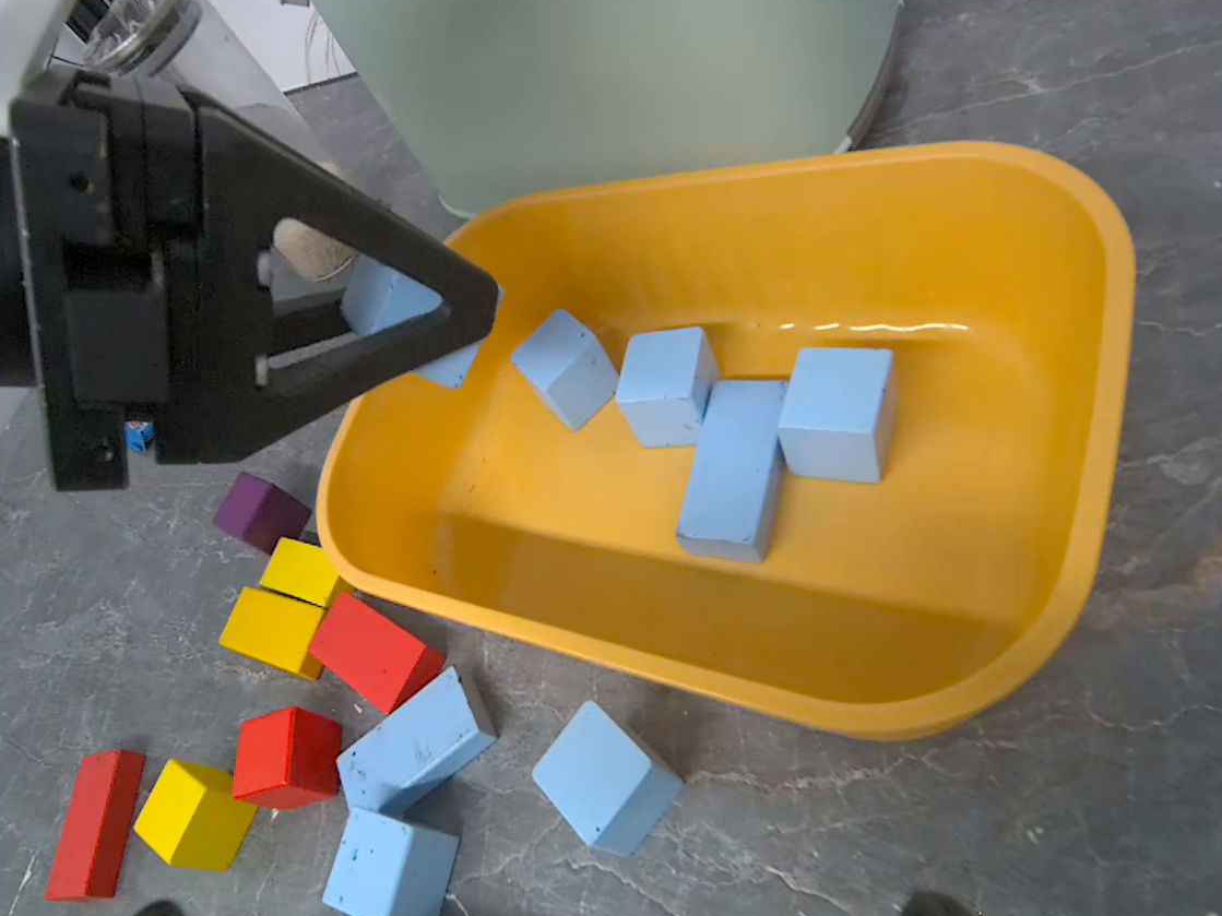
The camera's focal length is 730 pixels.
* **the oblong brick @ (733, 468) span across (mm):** 30
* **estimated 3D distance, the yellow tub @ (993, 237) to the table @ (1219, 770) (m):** 0.15
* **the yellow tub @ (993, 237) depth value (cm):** 22
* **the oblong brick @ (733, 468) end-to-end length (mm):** 63
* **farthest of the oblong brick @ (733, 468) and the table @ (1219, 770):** oblong brick
